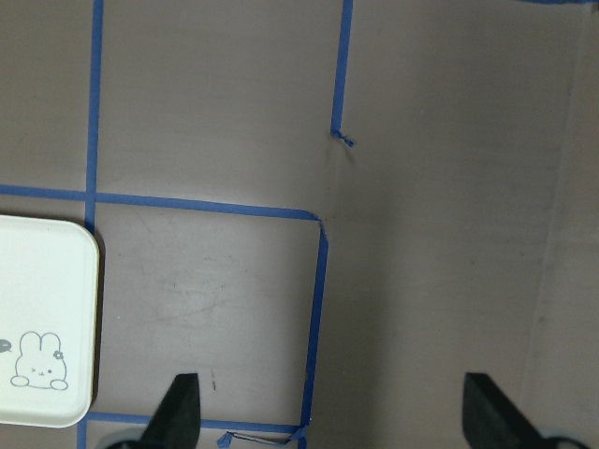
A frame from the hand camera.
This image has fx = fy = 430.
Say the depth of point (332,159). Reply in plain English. The distance from the camera to point (332,159) is 0.442 metres.
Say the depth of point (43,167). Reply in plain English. The distance from the camera to point (43,167) is 0.432 metres.
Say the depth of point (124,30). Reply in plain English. The distance from the camera to point (124,30) is 0.420 metres.
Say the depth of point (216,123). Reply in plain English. The distance from the camera to point (216,123) is 0.433 metres.
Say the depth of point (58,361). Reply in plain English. The distance from the camera to point (58,361) is 0.457 metres.
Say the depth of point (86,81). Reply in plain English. The distance from the camera to point (86,81) is 0.424 metres.
